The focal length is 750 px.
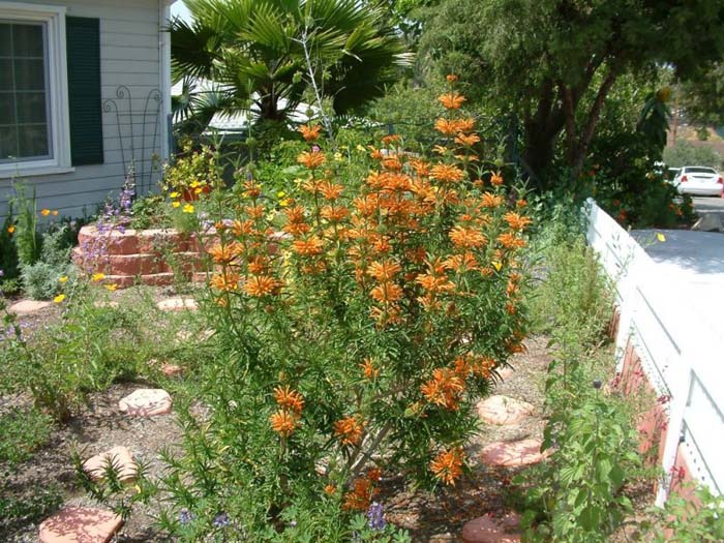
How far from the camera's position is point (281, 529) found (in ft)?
9.64

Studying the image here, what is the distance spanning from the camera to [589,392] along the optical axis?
9.77 ft

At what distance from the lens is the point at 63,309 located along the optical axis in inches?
206

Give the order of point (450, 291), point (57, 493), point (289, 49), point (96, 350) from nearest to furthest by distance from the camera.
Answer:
point (450, 291) → point (57, 493) → point (96, 350) → point (289, 49)

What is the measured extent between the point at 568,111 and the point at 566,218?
196 cm

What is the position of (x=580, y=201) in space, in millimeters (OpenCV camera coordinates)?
(2530, -814, 8727)

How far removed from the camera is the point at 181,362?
14.4 feet

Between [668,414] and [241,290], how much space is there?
75.9 inches

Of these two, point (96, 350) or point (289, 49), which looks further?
point (289, 49)

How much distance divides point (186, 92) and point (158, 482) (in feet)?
25.4

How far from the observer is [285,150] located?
8.01 m

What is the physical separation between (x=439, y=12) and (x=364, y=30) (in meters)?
0.92

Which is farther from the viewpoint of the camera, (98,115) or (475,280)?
(98,115)

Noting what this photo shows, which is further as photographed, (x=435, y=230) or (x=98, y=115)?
(x=98, y=115)

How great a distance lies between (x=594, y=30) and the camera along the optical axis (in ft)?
25.2

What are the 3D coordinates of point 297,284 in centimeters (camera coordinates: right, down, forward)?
(-24, 5, 275)

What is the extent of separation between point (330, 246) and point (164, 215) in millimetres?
4428

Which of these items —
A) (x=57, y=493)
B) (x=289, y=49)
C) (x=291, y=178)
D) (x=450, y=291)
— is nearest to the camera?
(x=450, y=291)

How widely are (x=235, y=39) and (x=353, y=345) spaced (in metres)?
7.59

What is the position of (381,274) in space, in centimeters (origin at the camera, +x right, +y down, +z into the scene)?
(6, 1, 245)

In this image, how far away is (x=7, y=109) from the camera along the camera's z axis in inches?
284

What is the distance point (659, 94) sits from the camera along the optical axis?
11414 mm

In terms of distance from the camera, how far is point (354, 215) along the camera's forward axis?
271 cm
